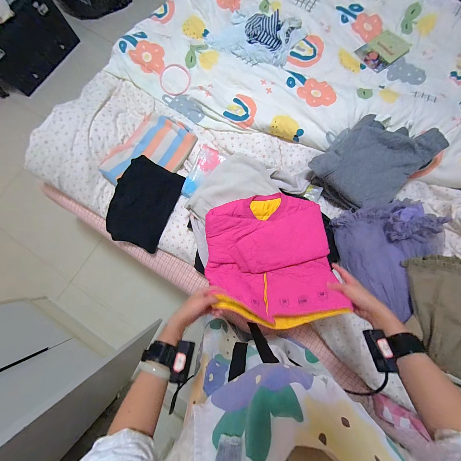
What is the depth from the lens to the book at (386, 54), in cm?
87.4
